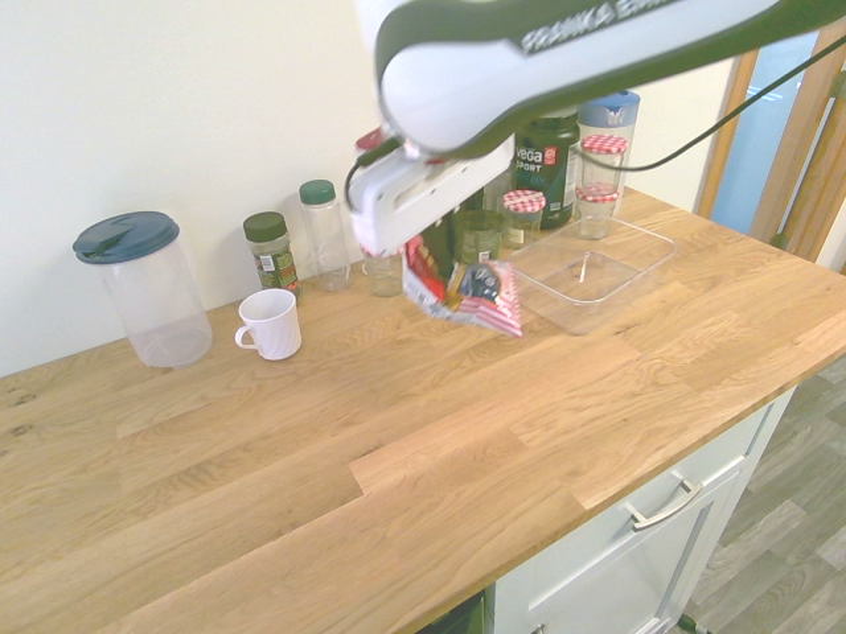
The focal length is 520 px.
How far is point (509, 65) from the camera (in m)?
0.283
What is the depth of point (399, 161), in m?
0.471
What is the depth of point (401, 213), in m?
0.486
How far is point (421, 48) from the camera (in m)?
0.296
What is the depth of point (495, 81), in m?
0.290
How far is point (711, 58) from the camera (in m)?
0.248
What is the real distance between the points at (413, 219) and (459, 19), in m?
0.230
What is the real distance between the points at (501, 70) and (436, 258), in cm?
31.4
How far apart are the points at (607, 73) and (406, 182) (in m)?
0.233
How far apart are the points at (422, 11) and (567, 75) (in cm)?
9.2
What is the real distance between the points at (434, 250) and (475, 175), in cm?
9.4
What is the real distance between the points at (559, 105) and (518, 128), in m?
0.029
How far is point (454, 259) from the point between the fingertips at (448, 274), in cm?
3.0
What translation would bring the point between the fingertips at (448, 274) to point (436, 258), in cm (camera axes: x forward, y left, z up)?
-2.5, 1.5, 1.6
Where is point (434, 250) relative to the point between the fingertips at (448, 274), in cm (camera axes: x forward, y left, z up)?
-3.6, 1.8, 2.4
